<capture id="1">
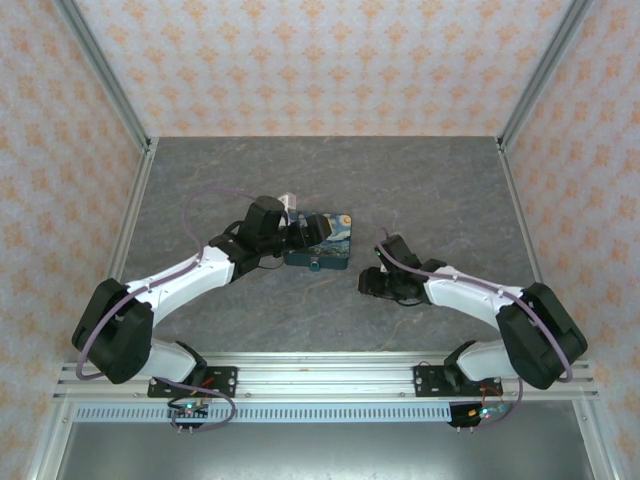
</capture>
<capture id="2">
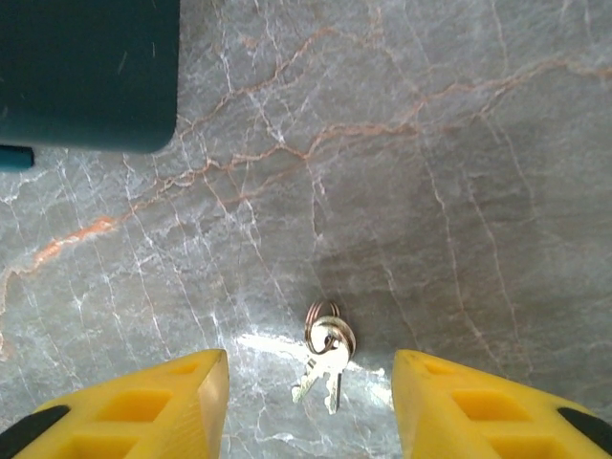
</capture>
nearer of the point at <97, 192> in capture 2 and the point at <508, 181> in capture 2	the point at <508, 181> in capture 2
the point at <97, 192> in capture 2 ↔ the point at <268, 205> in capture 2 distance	7.3cm
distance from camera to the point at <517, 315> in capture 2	9.0cm
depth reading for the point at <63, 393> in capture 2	16.3cm
